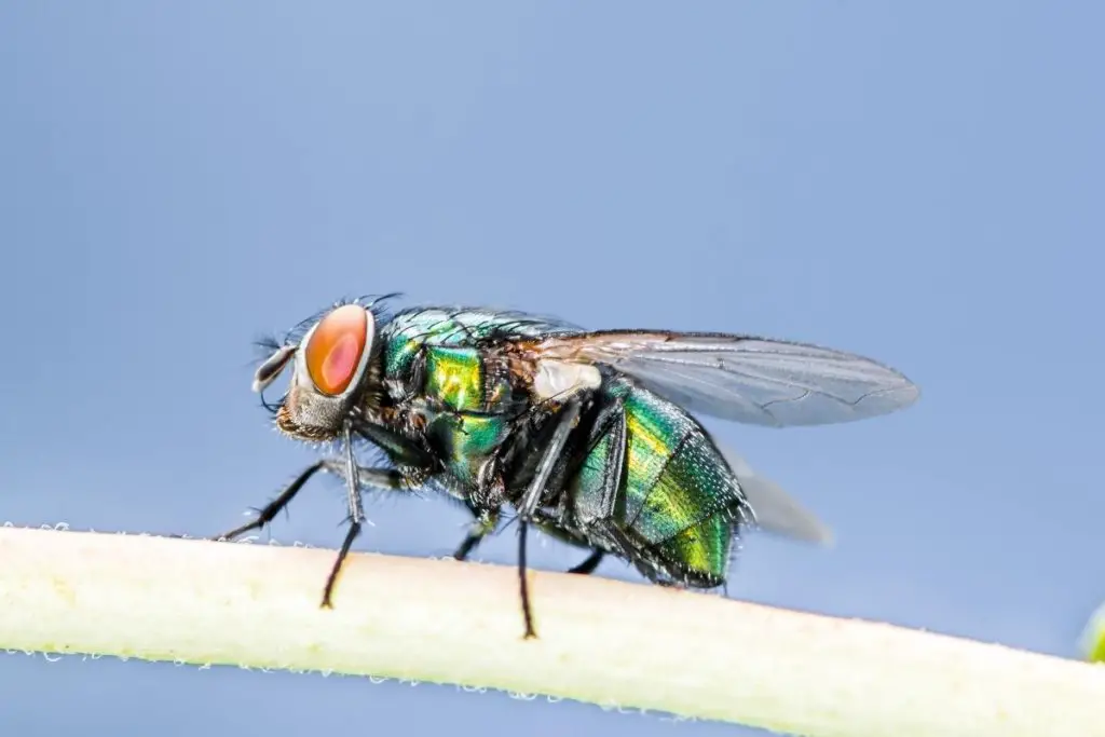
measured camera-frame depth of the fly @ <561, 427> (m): 0.037
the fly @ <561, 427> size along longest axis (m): 0.011
